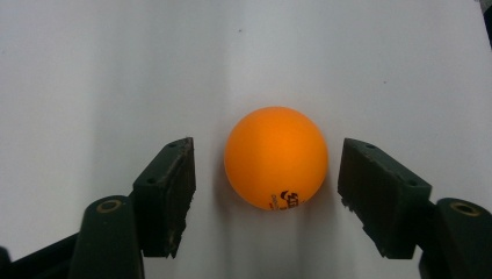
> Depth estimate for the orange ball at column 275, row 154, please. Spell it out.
nine centimetres
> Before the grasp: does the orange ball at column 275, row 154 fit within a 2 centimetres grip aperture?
no
